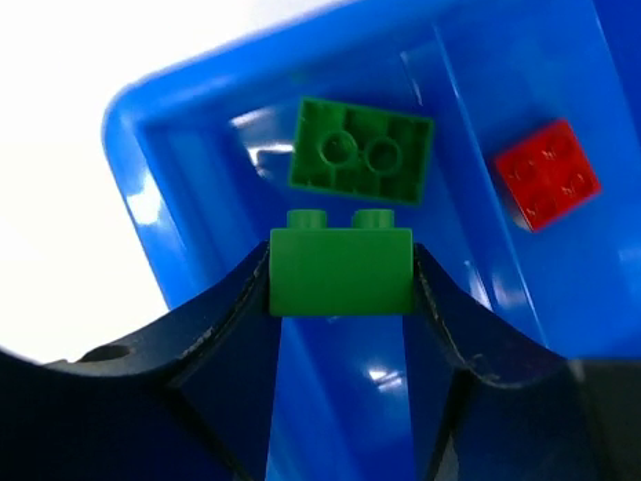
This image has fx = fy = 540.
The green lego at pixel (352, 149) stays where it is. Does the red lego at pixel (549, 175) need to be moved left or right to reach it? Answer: Left.
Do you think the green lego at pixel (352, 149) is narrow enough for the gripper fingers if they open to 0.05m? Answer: Yes.
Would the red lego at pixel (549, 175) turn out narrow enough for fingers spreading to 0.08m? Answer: Yes.
